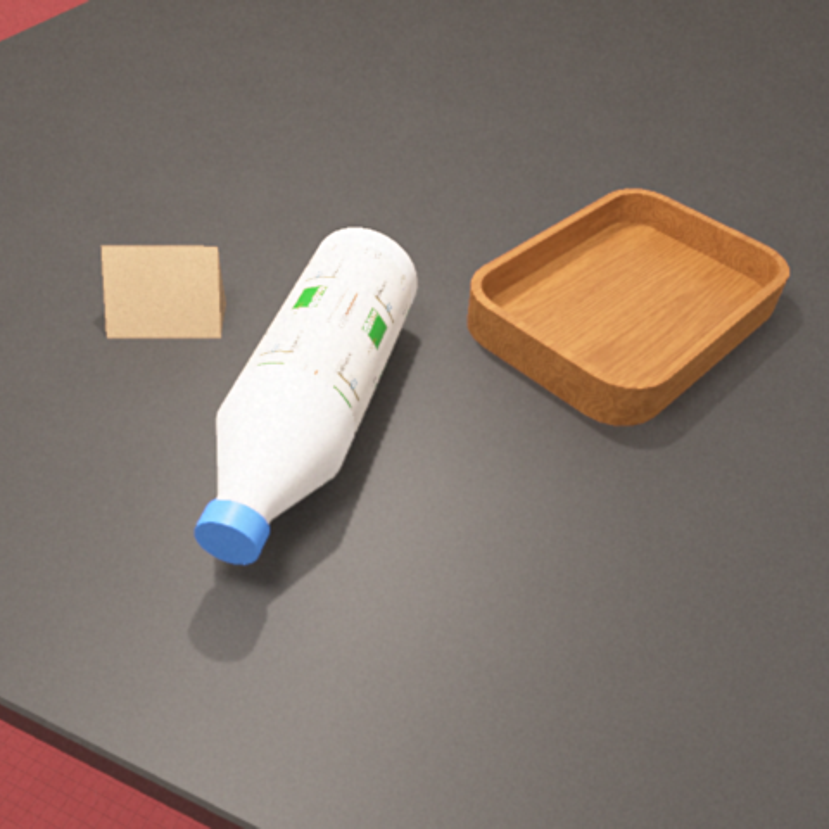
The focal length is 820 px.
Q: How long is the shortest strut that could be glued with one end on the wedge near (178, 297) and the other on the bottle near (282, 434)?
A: approximately 52 millimeters
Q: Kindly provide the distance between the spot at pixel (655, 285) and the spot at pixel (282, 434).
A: approximately 302 millimeters
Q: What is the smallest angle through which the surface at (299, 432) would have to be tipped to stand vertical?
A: approximately 47°
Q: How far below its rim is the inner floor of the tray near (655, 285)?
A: approximately 24 millimeters
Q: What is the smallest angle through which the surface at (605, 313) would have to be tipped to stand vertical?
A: approximately 90°
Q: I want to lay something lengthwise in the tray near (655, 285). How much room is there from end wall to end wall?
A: approximately 183 millimeters
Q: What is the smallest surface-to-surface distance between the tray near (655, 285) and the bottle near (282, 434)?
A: approximately 34 millimeters
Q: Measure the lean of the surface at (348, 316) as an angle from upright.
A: approximately 65°
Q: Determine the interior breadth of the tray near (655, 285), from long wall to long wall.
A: approximately 128 millimeters
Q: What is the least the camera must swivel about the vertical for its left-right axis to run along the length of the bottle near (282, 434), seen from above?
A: approximately 75°
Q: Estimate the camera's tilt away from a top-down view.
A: approximately 44°
